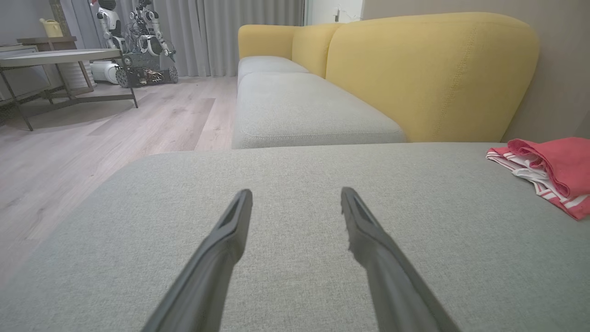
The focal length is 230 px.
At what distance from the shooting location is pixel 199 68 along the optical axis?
3293 mm

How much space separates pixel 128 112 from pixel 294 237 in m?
2.137

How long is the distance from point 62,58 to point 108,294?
1932mm

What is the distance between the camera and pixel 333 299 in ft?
0.695

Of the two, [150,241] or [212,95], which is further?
[212,95]

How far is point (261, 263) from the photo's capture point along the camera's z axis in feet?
0.783

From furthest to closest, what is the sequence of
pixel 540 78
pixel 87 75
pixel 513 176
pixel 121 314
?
pixel 87 75 → pixel 540 78 → pixel 513 176 → pixel 121 314

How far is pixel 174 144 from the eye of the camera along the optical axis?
133.6cm

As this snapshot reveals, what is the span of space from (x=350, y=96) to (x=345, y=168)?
2.310 ft

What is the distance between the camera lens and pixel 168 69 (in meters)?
2.817

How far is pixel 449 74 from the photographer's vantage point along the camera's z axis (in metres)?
0.625

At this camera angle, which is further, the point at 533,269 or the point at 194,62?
the point at 194,62

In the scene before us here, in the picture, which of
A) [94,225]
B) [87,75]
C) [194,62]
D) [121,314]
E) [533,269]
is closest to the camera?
[121,314]

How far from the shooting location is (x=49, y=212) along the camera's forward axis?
80.3cm

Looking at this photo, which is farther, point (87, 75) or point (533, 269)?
point (87, 75)

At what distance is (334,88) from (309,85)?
0.412 feet

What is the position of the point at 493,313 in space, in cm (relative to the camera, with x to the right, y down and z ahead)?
(19.0, 13.2, 20.4)

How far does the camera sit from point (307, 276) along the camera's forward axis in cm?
22.8

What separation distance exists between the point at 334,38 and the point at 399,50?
2.447ft

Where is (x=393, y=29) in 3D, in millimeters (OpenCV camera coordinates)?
(389, -579, 870)

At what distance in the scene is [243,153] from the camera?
1.555ft

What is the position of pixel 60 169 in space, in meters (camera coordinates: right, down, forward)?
(-1.154, -0.031, 1.055)

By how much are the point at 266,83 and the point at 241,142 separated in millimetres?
577
